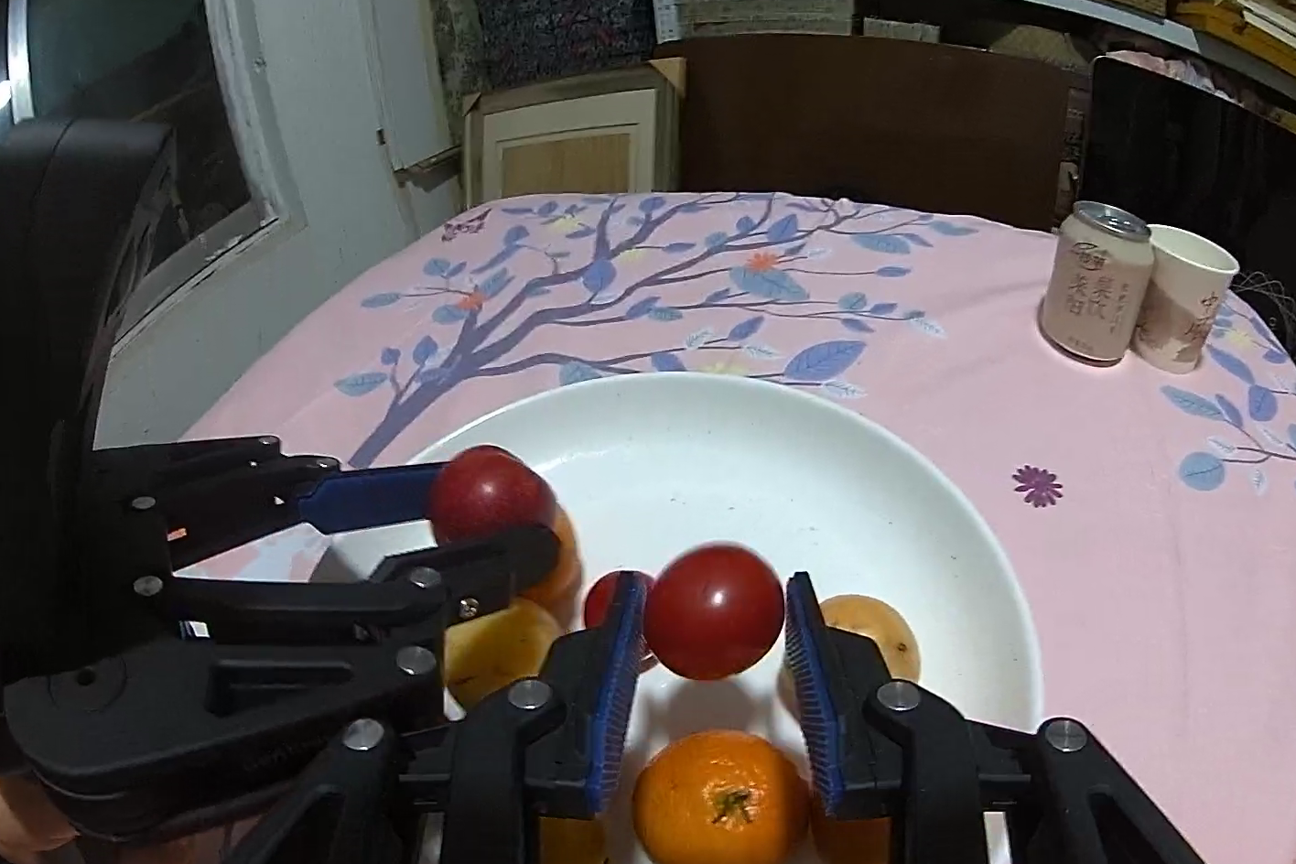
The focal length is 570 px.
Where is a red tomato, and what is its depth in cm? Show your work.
Location: (715, 610)
Endpoints: (663, 663), (764, 562)
Span in pixels = sqrt((764 - 663)**2 + (663 - 562)**2) = 143 px
Actual span ~ 2.9 cm
Depth = focal length * actual span / span in pixels = 570 * 2.9 / 143 = 11.6 cm
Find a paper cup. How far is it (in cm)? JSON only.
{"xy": [1182, 304], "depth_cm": 25.3}
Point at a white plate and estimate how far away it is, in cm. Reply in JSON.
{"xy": [659, 465], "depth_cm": 24.2}
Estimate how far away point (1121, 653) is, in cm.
16.6
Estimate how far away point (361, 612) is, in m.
0.086
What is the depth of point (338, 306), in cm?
42.6
